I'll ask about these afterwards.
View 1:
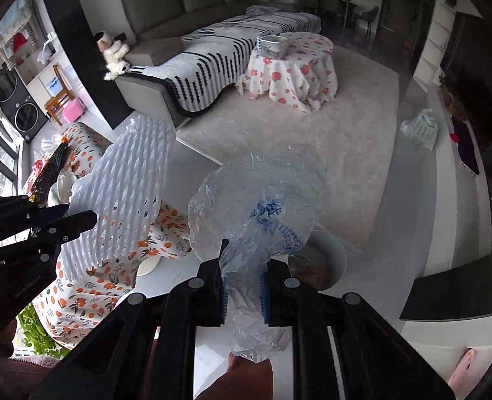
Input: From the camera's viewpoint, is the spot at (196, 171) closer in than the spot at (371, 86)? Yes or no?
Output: Yes.
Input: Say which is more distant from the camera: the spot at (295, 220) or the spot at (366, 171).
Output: The more distant is the spot at (366, 171).
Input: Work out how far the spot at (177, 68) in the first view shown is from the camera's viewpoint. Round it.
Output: Maybe 1.01 meters.
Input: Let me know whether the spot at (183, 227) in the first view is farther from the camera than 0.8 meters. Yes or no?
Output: No.
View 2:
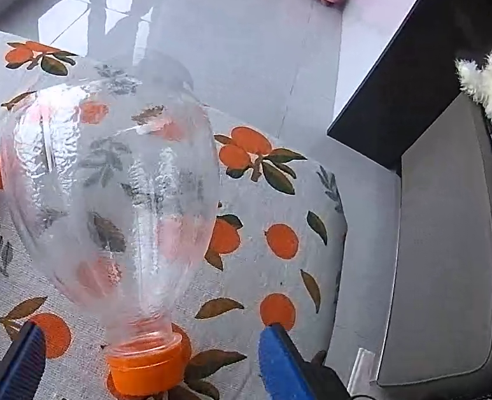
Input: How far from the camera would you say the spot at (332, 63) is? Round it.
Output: That's 1.56 meters.
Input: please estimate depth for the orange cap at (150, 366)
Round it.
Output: Close to 0.14 meters.
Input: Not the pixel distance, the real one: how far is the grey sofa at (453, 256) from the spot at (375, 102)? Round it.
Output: I'd say 0.54 meters.
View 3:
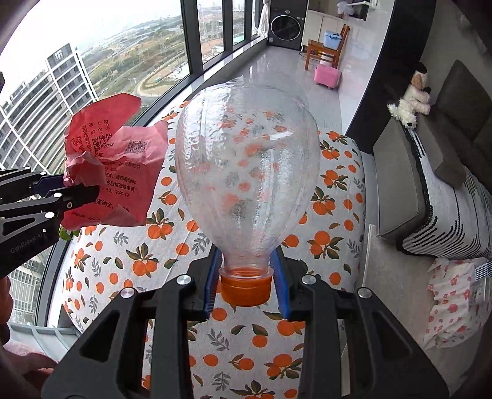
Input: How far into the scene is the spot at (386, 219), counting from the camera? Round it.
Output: About 0.84 meters from the camera.
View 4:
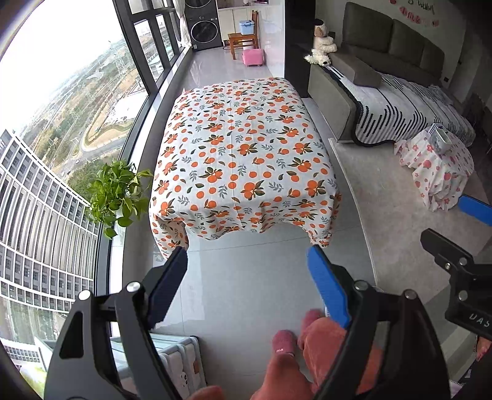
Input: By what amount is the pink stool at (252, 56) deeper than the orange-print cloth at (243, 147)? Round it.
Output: It's 1.50 meters deeper.
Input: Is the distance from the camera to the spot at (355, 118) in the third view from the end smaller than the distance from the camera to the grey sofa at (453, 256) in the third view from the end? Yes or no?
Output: No.
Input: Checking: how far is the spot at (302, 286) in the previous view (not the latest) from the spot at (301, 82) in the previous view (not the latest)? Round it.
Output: Roughly 2.32 meters in a straight line.
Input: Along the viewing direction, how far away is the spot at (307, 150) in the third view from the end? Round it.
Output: Roughly 1.22 meters.
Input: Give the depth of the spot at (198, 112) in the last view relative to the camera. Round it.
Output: It's 0.67 meters away.
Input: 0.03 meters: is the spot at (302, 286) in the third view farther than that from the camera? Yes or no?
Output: Yes.
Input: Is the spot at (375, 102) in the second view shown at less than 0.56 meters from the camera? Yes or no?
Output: No.
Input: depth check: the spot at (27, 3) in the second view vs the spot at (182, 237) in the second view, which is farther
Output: The spot at (27, 3) in the second view is deeper.
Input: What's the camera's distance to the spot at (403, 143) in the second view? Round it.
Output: Looks like 1.21 meters.
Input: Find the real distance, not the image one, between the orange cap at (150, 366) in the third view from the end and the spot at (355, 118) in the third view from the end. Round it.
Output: Roughly 1.19 meters.
